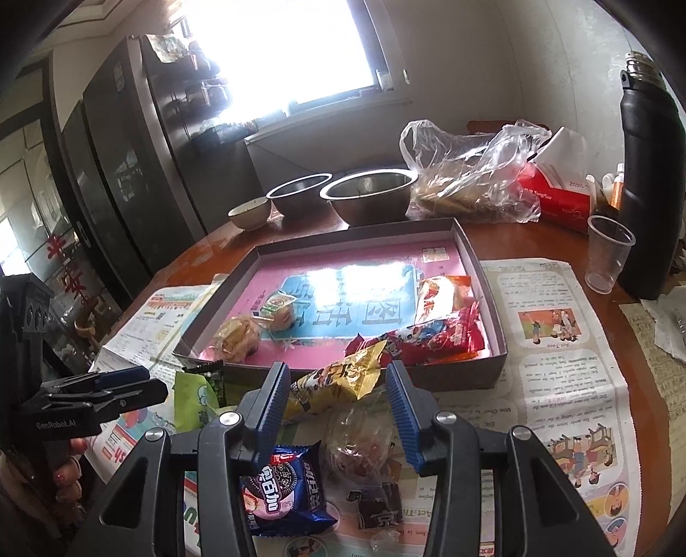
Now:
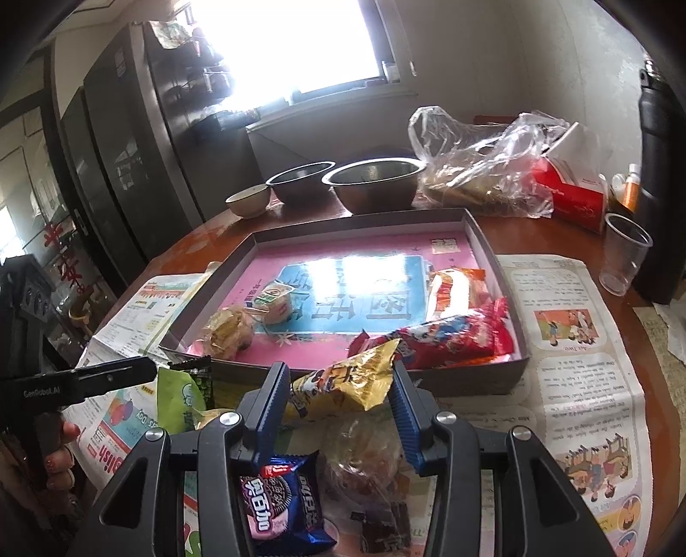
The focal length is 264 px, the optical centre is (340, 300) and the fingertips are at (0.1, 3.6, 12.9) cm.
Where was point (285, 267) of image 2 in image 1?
[288, 278]
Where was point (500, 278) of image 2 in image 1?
[483, 283]
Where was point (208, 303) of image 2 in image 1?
[216, 313]
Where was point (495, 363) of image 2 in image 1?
[474, 360]
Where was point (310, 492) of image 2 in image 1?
[313, 477]
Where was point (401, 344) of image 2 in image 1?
[391, 345]
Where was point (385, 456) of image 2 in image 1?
[377, 441]
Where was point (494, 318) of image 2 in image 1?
[469, 320]
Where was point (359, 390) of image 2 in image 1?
[353, 383]
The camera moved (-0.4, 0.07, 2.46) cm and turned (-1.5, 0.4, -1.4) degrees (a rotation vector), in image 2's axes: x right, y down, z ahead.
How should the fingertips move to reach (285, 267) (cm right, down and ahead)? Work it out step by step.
In image 1: (288, 278)
Lens distortion: small
With the camera's turn undone = (288, 278) rotated by (1.5, -0.4, 1.4) degrees = (287, 270)
Disparity in y = 270 - 267 = 3 px, too small to triangulate
Depth: about 32.2 cm
Right of the camera = (x - centre x) * depth / focal length = (285 - 340) * 32.2 / 264 = -6.7 cm
Down from the camera = (y - centre y) * depth / focal length = (267 - 300) * 32.2 / 264 = -4.0 cm
From the fingertips = (right, down, depth) - fingertips = (-6.7, -4.0, 32.2) - (0.1, 3.6, 12.9) = (-6.8, -7.6, 19.3) cm
Between the fingers? no
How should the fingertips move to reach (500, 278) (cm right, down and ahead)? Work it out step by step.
In image 1: (483, 283)
Lens distortion: too large to triangulate
Depth: about 18.7 cm
Right of the camera: about 13.1 cm
Down from the camera: about -1.8 cm
From the fingertips = (right, down, depth) - fingertips = (13.1, -1.8, 18.7) - (0.1, 3.6, 12.9) = (13.0, -5.4, 5.8) cm
Between the fingers? no
